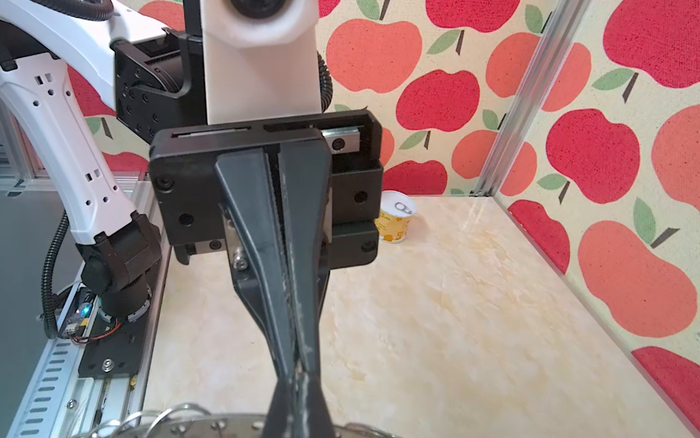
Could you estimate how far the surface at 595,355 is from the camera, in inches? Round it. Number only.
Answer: 25
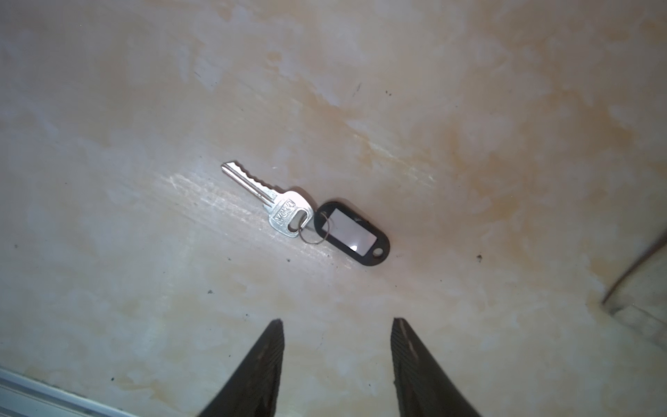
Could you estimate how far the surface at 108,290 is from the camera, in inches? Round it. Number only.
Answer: 6
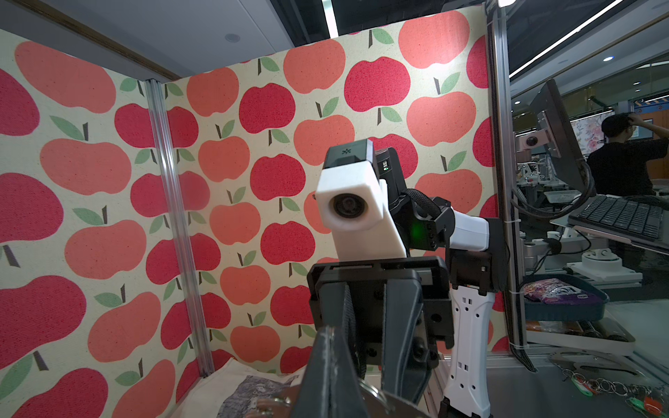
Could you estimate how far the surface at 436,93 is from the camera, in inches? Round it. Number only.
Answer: 26
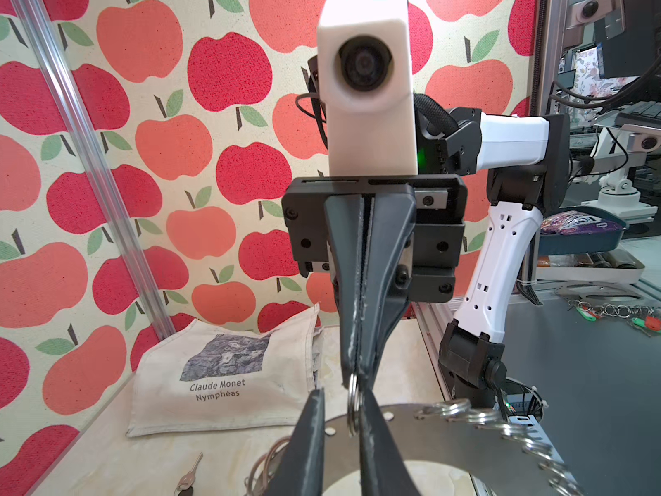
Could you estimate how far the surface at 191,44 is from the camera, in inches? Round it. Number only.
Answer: 23
